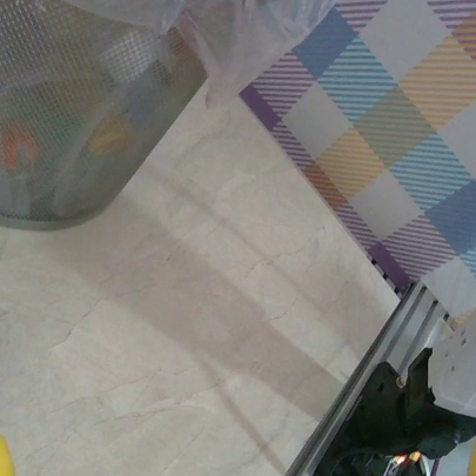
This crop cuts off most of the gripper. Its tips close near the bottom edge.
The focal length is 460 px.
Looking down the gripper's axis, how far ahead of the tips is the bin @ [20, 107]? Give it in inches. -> 10 in ahead.
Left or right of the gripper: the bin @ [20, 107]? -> Left!
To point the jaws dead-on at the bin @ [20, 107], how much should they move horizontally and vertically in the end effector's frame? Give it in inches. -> Shift 6 in to the left and 2 in up.
